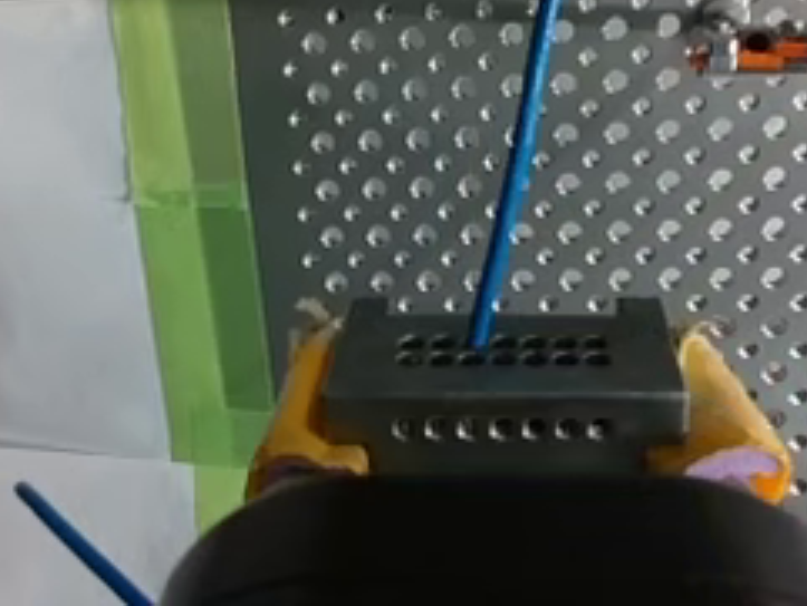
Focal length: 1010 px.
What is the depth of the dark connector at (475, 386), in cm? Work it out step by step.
Actual size ≈ 4.1 cm
Endpoints: (323, 386), (681, 386)
Size in the image = 681 − 323 = 358 px
Distance = focal length × actual size ÷ size in the image = 1010 × 4.1 ÷ 358 = 11.6 cm
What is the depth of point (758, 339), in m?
0.408
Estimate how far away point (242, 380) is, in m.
0.442
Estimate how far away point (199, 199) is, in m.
0.424
